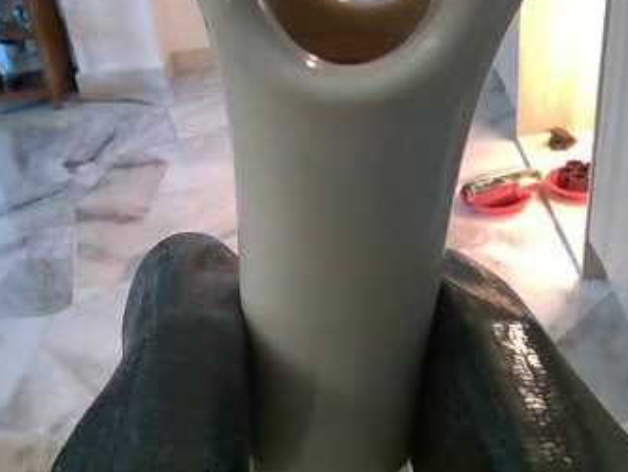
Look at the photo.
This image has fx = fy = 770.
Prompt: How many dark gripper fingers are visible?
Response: Two

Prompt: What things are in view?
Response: Pale handle-like object, dark gripper fingers, red dishes, marble-patterned floor

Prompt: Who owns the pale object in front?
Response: Can't tell from the photo

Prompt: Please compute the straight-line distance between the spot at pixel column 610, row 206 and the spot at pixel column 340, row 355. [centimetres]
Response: 124.5

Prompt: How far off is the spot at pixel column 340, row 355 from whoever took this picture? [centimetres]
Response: 7.6

